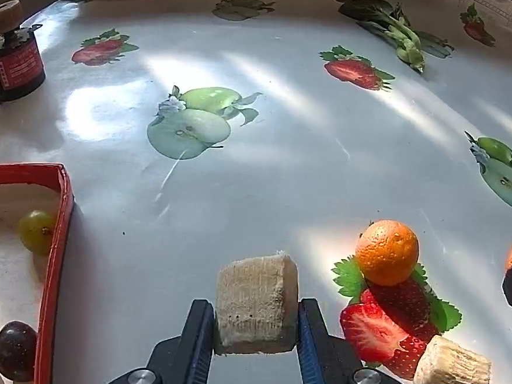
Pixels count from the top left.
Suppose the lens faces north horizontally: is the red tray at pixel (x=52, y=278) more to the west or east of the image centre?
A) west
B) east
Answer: A)
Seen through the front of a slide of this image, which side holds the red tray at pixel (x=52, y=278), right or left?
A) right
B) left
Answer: B)
